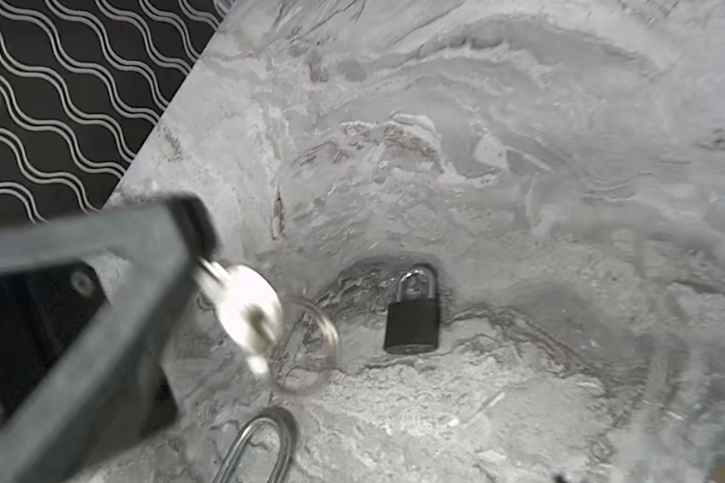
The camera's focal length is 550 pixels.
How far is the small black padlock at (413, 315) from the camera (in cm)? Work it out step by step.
Actual size ≈ 5.7 cm
Opposite edges: (410, 354), (418, 263)
Size in pixels = √((418 - 410)² + (354 - 263)²) = 91 px
Distance = focal length × actual size / size in pixels = 550 × 5.7 / 91 = 34.5 cm
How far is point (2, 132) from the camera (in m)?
0.60
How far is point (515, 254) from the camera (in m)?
0.32
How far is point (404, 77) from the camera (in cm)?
46.4
